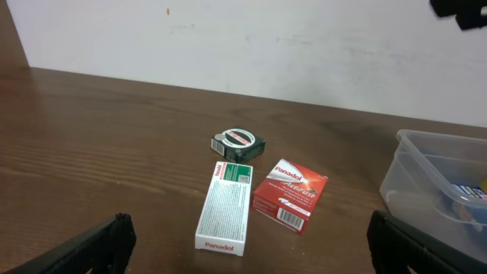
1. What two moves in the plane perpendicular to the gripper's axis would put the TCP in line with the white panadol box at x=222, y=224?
Left by 2.3 cm and down by 12.2 cm.
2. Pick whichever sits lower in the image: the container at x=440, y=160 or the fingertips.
The fingertips.
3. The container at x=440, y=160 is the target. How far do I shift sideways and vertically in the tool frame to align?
Right by 26.8 cm and down by 10.3 cm.
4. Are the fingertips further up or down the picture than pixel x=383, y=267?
Up.
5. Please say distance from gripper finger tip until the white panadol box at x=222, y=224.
17.3 cm.
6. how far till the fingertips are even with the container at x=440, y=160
21.8 cm.
